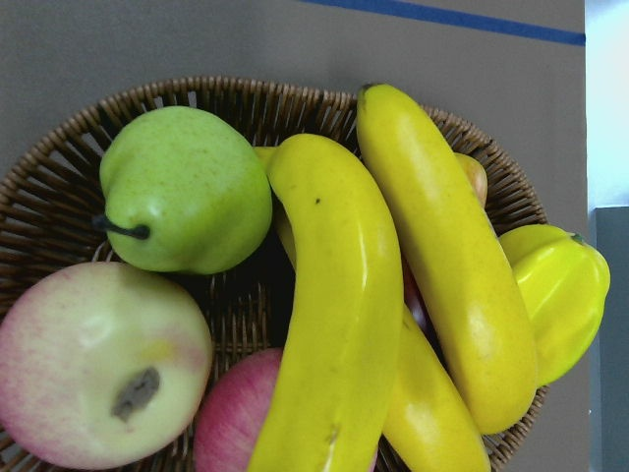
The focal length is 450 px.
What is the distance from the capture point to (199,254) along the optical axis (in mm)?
172

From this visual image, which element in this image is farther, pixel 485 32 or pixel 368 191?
pixel 485 32

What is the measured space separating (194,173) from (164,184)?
1.1 centimetres

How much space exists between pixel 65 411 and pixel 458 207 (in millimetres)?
164

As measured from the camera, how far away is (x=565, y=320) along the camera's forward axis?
216 mm

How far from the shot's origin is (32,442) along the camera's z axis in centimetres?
15.7

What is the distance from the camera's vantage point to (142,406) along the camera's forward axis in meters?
0.163

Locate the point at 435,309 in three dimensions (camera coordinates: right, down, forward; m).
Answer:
(0.051, 0.031, 0.189)

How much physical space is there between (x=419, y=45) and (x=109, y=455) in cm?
28.1

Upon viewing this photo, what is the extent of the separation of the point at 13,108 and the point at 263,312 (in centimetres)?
16.2

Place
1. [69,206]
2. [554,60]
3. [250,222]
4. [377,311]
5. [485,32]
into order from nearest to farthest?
[377,311] < [250,222] < [69,206] < [485,32] < [554,60]

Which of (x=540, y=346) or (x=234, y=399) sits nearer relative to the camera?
(x=234, y=399)

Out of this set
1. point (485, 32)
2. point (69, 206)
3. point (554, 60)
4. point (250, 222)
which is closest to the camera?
point (250, 222)

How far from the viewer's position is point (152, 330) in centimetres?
16.8

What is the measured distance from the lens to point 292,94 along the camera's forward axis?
0.225 metres

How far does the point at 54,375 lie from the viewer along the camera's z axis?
0.155m

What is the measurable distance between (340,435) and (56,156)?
16.6 cm

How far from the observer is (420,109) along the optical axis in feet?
0.668

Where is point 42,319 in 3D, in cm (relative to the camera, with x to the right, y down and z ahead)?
(-9.7, 3.0, 16.1)

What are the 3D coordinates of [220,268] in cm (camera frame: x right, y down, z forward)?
(-4.0, 1.5, 19.1)

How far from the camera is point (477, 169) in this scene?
0.247 metres

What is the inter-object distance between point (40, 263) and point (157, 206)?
88 mm

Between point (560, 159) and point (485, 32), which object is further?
point (560, 159)
